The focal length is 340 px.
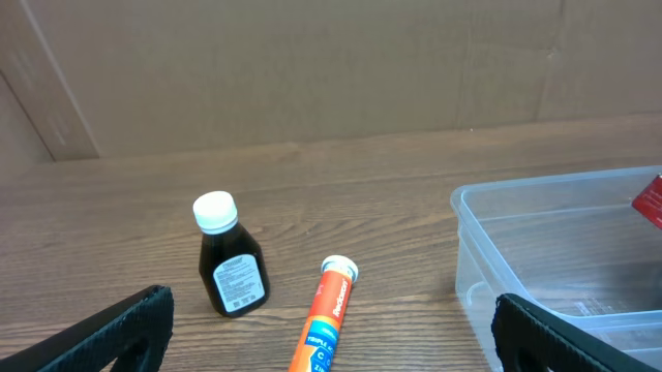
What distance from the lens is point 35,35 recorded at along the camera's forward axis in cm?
51.1

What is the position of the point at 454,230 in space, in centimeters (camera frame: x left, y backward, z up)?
(-13.4, -36.9, -4.8)

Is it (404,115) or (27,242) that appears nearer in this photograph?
(27,242)

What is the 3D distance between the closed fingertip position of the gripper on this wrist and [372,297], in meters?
0.220

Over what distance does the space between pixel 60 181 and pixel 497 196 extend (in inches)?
26.00

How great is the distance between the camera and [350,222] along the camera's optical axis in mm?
398

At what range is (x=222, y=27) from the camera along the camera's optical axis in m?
0.511

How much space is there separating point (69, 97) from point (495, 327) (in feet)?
2.316

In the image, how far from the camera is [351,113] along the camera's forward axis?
0.591 m

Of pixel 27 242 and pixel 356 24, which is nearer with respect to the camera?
pixel 27 242

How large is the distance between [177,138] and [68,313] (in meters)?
0.362

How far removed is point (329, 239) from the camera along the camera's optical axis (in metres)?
0.375

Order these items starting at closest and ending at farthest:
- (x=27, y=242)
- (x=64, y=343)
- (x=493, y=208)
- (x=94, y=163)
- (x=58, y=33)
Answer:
(x=64, y=343) → (x=493, y=208) → (x=27, y=242) → (x=58, y=33) → (x=94, y=163)

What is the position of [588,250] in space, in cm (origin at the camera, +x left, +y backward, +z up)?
(-23.7, -30.8, -5.8)

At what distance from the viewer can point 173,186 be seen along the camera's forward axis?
510mm

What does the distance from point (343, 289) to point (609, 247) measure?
250mm

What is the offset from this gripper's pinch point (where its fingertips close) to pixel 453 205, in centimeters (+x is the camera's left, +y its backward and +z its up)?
(-9.2, -15.7, 2.0)

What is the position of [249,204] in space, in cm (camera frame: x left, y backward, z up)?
(11.1, -45.2, -2.2)

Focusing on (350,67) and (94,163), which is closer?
(350,67)

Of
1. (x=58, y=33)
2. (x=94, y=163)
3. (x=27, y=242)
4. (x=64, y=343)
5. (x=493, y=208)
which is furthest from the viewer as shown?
(x=94, y=163)

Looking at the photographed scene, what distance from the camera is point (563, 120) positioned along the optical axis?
0.603 metres

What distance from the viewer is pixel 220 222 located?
25.3 cm

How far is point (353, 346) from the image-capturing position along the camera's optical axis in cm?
26.1

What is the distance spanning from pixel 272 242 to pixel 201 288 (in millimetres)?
88

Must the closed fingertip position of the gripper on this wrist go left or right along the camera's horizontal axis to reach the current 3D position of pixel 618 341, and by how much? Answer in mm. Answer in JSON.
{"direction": "right", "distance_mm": 141}

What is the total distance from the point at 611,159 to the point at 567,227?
27.6 centimetres

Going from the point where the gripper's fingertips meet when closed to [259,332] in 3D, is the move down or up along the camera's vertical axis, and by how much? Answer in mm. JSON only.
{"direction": "down", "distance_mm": 87}
